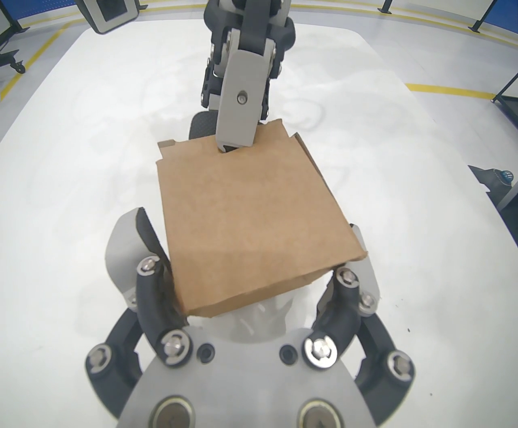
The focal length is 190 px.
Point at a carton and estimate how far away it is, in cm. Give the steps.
Pixel: (247, 218)
Endpoints: (166, 236), (327, 186)
Size in the image = sqrt((327 - 166)^2 + (236 - 186)^2) = 169 px
Real size: about 7.9 cm
Depth = focal length * real size / size in the image = 190 * 7.9 / 169 = 8.9 cm
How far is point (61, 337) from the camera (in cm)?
12.6
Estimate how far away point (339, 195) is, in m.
0.20
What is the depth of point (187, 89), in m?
0.27
